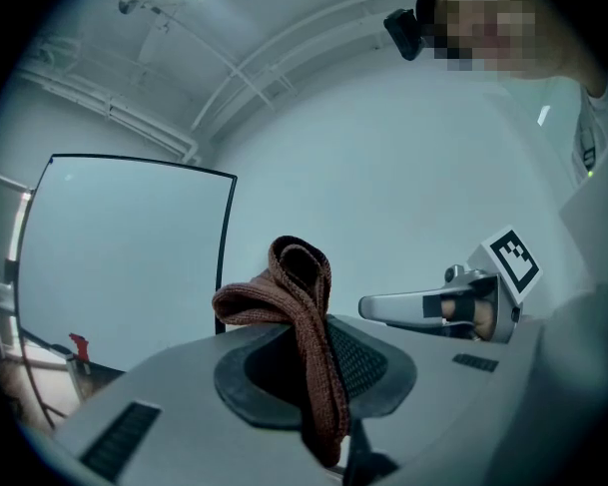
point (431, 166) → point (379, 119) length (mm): 443
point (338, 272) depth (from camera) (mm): 648
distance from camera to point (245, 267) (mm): 1028
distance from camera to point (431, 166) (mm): 497
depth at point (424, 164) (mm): 517
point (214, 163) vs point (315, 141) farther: point (214, 163)
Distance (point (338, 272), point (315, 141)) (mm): 870
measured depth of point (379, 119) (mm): 675
